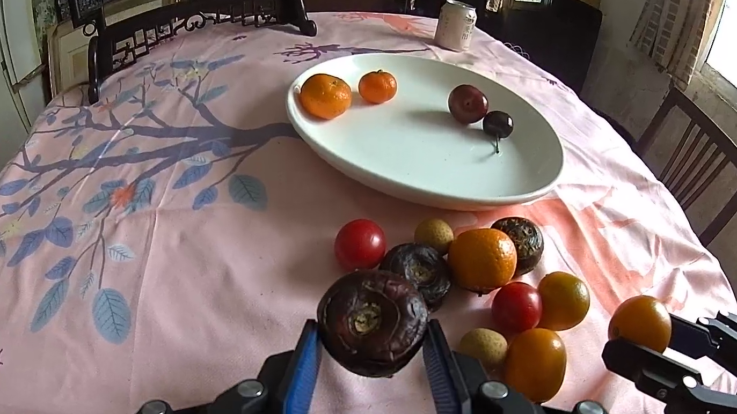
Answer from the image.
What's the range from the camera to the drink can at [455, 24] in inches? A rough figure will do. Leave out the unit.
18
Which one's further back, the small tan fruit at [485, 344] or the white plate at [405, 146]?
white plate
Calculate the distance from the white plate at [405, 146] to the dark brown fruit at [372, 315]. Give it in inches. A rough figure will do. Leave out the unit.
8
